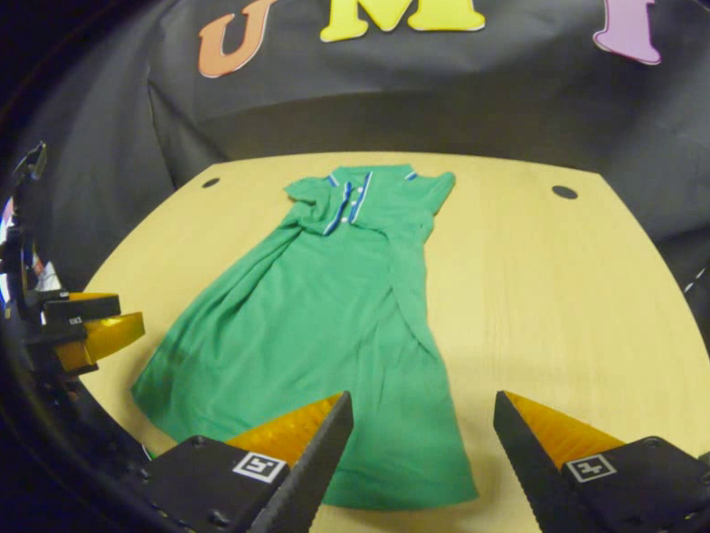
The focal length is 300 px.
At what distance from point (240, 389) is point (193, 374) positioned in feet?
0.240

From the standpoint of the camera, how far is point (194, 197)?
643 millimetres

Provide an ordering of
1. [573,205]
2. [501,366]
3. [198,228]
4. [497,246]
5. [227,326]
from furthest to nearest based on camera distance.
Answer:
[198,228], [573,205], [497,246], [227,326], [501,366]

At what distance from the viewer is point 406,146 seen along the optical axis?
0.614 metres

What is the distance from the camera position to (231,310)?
324mm

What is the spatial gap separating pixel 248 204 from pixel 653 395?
71.9 cm

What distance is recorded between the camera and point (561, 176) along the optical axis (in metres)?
0.488

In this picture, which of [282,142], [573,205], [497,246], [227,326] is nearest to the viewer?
[227,326]

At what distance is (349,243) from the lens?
396 millimetres

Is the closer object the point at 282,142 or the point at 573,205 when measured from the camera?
the point at 573,205

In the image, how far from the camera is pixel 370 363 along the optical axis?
25.9 centimetres

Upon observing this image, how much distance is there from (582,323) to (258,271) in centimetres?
39.9

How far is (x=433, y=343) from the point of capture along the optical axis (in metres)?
0.262

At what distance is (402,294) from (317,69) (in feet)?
1.921

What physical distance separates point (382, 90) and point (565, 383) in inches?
25.38

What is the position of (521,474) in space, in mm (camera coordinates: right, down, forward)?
(61, 100, 75)

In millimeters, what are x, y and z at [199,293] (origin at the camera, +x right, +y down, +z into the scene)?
(-227, 41, 371)

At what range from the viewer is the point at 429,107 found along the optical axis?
19.92 inches

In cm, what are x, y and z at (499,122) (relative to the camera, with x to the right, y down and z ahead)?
(28.1, -35.0, 48.0)

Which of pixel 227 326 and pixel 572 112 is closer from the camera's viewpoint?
pixel 227 326

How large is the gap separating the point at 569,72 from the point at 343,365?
2.178ft

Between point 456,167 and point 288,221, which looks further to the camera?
point 456,167

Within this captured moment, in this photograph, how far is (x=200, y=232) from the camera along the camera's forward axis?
1.642ft
